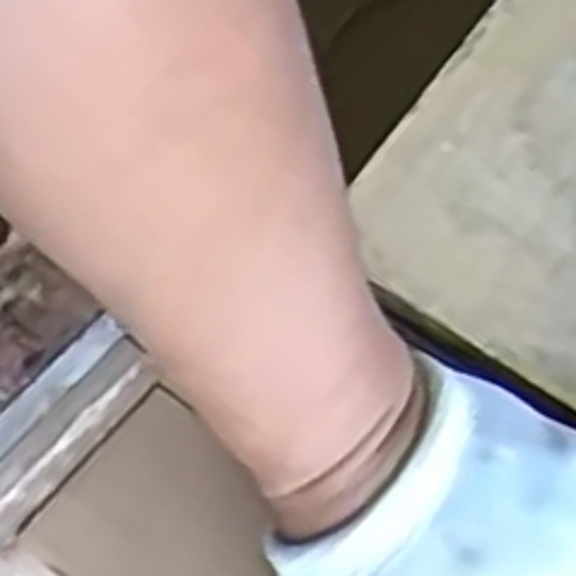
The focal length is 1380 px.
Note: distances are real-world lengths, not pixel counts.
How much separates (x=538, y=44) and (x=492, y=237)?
0.082m

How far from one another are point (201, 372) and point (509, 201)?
16.1 cm

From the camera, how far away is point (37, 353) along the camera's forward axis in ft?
1.543

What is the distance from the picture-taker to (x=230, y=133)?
0.963 ft

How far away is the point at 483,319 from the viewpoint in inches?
17.99

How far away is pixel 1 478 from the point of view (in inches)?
18.60

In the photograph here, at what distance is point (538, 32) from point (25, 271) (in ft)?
0.664

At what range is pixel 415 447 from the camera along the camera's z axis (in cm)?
40.2

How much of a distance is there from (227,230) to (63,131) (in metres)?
0.048

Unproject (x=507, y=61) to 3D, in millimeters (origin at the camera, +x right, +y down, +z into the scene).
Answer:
(80, -82, 495)

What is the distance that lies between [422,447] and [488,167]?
0.121 meters

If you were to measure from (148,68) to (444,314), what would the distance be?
0.207 meters

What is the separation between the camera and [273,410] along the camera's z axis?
37.3cm

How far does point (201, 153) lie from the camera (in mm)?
294

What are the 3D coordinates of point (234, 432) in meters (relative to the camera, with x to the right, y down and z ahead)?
(-0.014, 0.039, 0.385)

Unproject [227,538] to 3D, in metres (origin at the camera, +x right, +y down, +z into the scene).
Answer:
(-0.020, 0.084, 0.478)

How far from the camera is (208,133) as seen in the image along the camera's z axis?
0.955 ft

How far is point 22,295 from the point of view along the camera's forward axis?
0.481 meters
